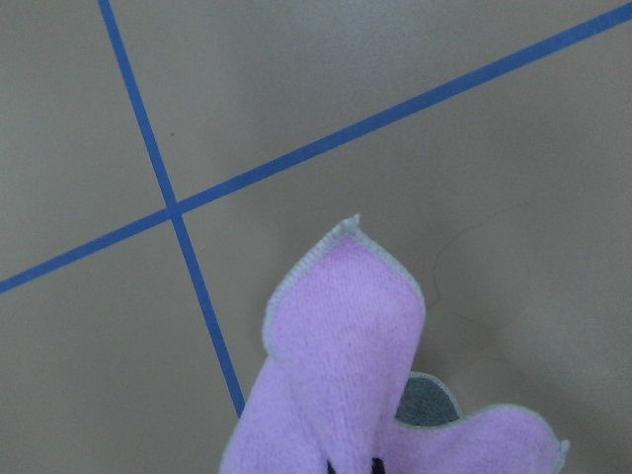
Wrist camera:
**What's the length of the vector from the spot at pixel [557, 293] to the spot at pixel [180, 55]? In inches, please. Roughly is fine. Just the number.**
13

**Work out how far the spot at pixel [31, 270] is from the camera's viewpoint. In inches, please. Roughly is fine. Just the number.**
16

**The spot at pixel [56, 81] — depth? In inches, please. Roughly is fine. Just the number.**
16

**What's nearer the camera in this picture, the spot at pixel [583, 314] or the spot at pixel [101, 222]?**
spot at pixel [583, 314]

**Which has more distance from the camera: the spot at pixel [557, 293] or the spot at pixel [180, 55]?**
spot at pixel [180, 55]

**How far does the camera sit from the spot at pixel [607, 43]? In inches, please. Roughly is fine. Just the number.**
11

